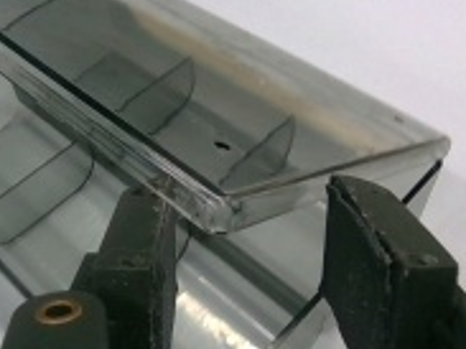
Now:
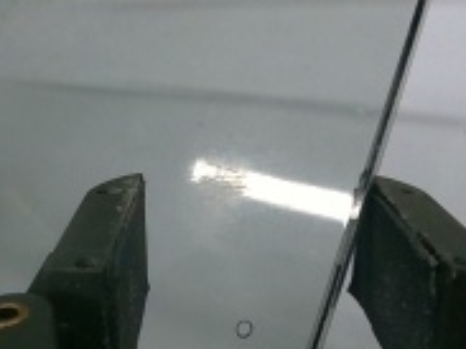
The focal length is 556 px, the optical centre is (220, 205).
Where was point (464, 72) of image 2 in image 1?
out of view
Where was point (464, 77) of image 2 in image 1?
out of view
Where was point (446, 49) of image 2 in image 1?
out of view
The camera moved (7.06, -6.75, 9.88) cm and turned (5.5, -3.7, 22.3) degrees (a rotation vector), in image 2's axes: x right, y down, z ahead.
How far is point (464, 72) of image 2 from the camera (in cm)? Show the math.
Match in image 1: out of view, so can't triangulate
Depth ~ 17.2 cm
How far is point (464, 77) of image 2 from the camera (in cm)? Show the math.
Match in image 1: out of view, so can't triangulate
Depth ~ 17.1 cm
